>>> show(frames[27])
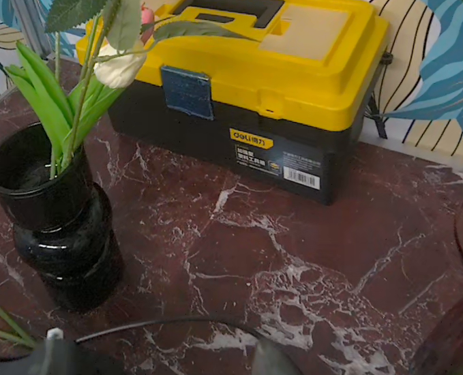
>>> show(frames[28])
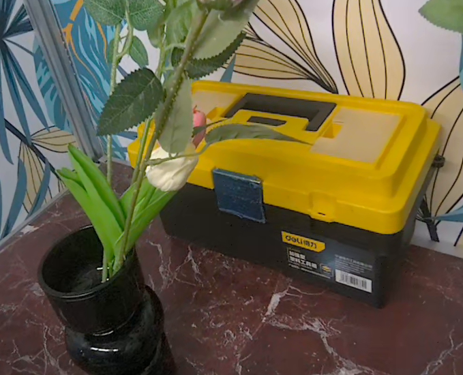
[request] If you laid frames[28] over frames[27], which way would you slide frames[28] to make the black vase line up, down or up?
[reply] up
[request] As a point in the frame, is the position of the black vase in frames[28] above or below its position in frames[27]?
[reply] below
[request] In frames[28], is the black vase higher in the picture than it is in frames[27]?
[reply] no
